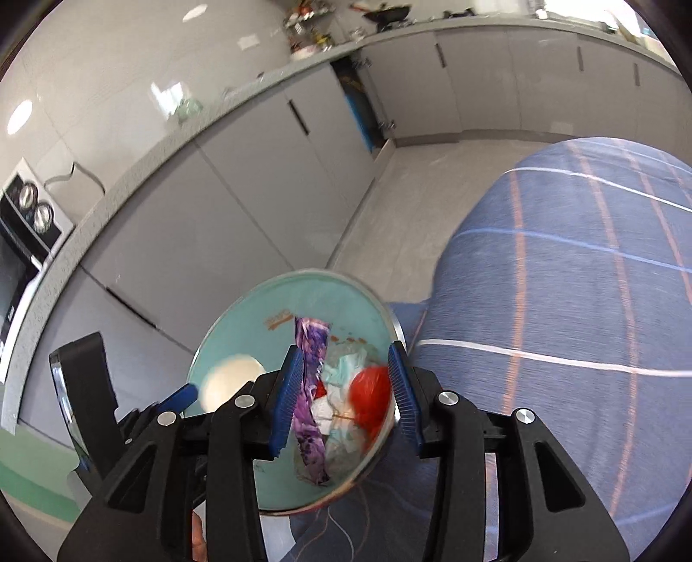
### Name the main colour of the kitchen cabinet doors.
The kitchen cabinet doors are grey.

### How far away does the spot at (260, 320) sit from the point where this was shot?
Approximately 0.298 m.

### The spot at (260, 320) and the blue checked cloth at (562, 303): distance?
Approximately 0.292 m.

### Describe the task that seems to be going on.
The gripper seems to be putting rubbish into a round container or taking it out.

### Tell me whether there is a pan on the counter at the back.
Yes, a dark pan is on the counter at the back.

